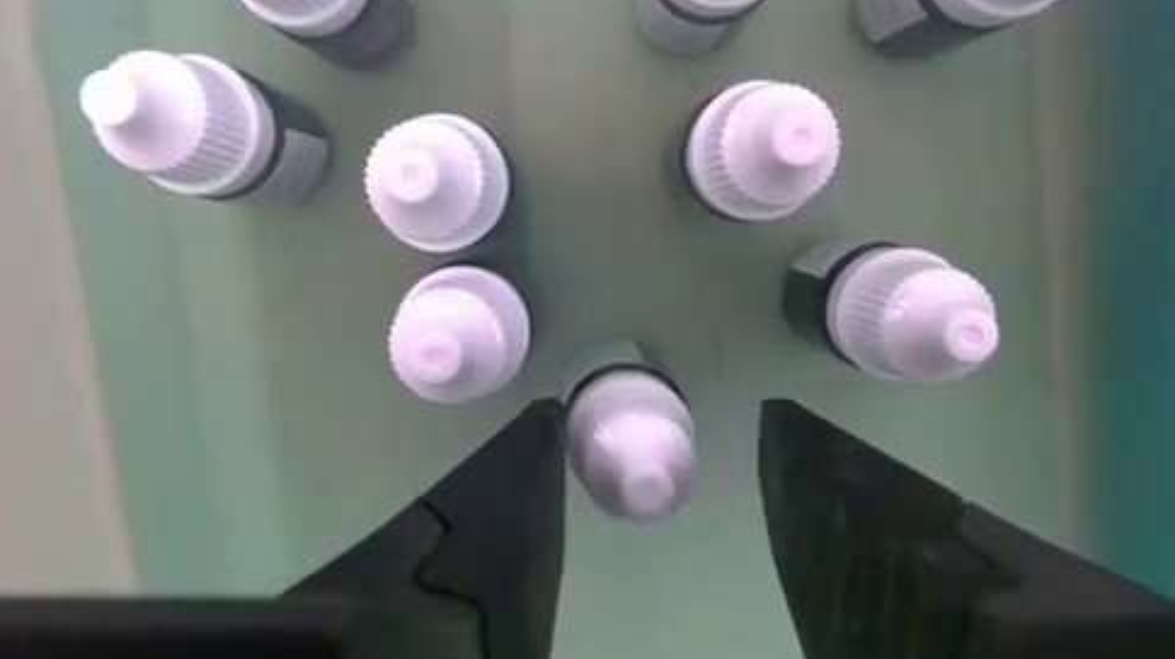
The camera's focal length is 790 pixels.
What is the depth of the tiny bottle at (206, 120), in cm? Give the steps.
True span ≈ 1.7 cm
Endpoints: (172, 189), (233, 68)
Span in the image = √((233 − 172)² + (189 − 68)²) = 136 px
Depth = focal length × true span ÷ span in the image = 790 × 1.7 ÷ 136 = 9.9 cm
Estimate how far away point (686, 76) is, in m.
0.131
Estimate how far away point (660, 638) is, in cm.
14.3
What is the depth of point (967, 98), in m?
0.131
